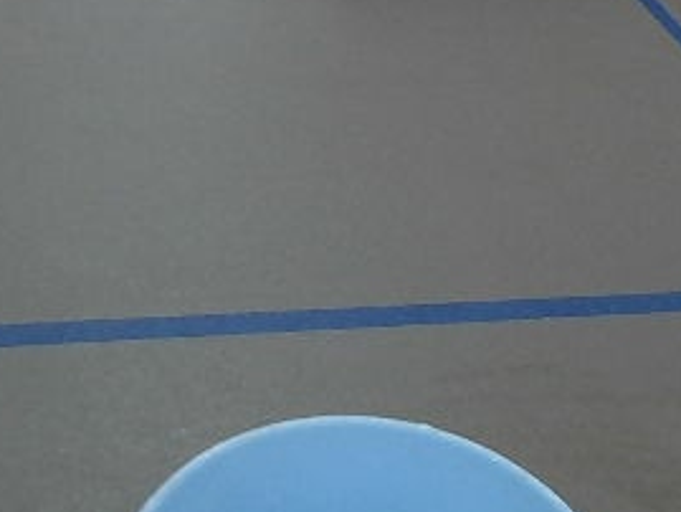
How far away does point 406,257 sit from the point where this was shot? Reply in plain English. From the lens, point 406,257 is about 395 millimetres away.
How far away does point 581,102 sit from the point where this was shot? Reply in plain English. From the lens, point 581,102 is about 503 millimetres away.
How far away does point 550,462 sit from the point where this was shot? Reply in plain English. From the lens, point 550,462 is about 320 millimetres away.
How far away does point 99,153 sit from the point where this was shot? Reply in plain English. From the lens, point 99,153 is about 431 millimetres away.
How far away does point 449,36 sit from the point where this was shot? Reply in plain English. From the lens, point 449,36 is about 547 millimetres away.
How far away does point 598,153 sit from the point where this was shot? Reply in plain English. From the lens, point 598,153 is about 469 millimetres away.
